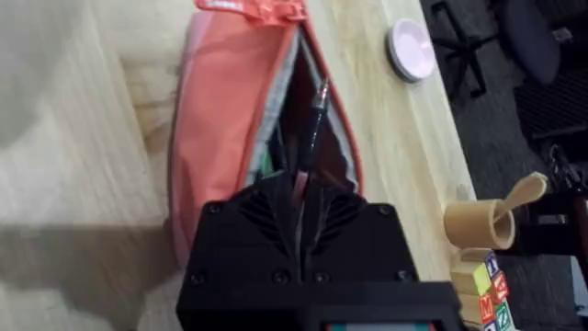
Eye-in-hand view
> Determine whether the spot at (308,301) is located at a distance greater than 0.04m from the camera. Reply YES or NO.
YES
> Please identify which of the spot at (44,117) and the spot at (266,304) is nearest the camera.
The nearer one is the spot at (266,304).
> Out of the spot at (364,202) and the spot at (215,247), which one is the farther away?
I think the spot at (364,202).
> I need the actual distance from the spot at (489,51) to the spot at (266,304), not the on-screen one. Use m. Round it.
The distance is about 2.96m.
> Tell me how far into the scene the spot at (489,51) sits, measured from the camera. Use m. Round it.
That's 2.54m.
> Distance from the spot at (215,247) to the spot at (308,301)? Use m. Round it.
They're about 0.05m apart.
> Tell me the distance from the viewpoint to the spot at (2,251). Use m. Round it.
About 0.19m from the camera.
> Could you tell me how far apart the spot at (44,117) and the spot at (2,251) really are? Use m. Round it.
Somewhere around 0.08m.
